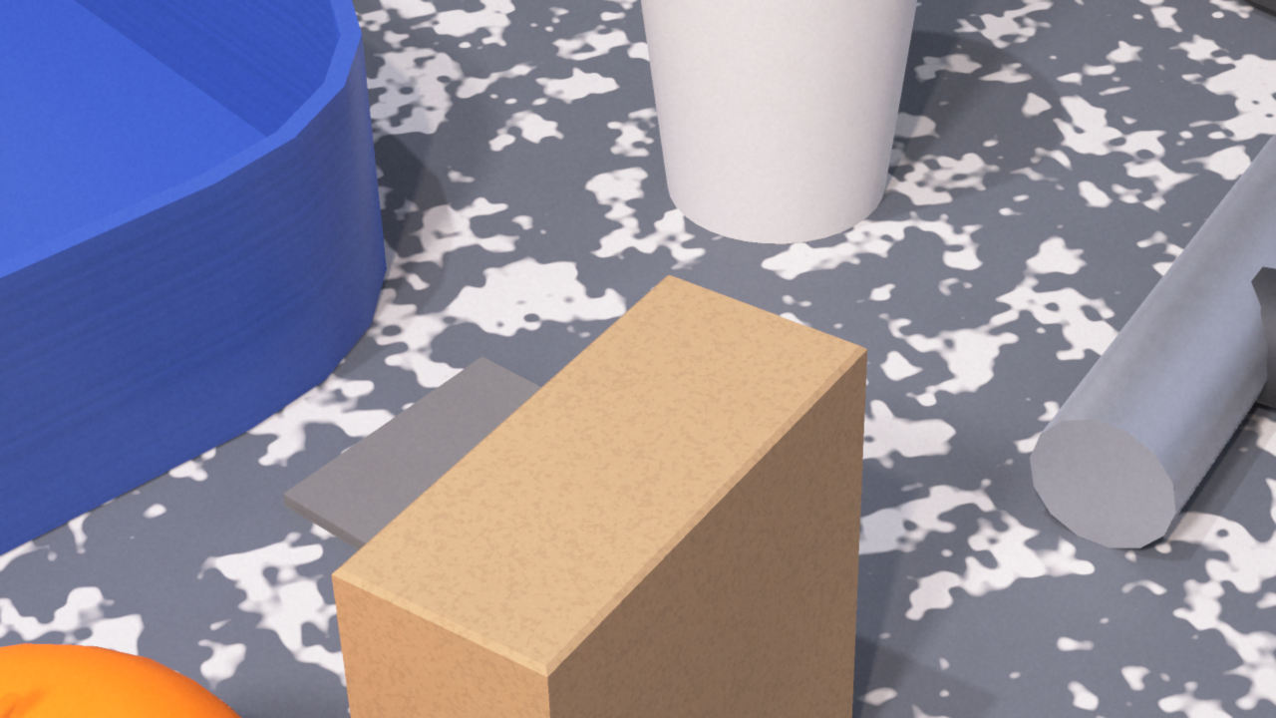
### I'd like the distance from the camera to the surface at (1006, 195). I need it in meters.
roughly 0.513 m

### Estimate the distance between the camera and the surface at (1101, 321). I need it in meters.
roughly 0.477 m

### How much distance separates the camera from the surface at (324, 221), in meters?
roughly 0.452 m

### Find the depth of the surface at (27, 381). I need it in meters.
roughly 0.415 m

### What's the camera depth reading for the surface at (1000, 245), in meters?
roughly 0.498 m

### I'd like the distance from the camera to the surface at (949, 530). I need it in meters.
roughly 0.430 m

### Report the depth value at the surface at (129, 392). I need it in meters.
roughly 0.432 m

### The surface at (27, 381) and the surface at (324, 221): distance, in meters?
roughly 0.066 m

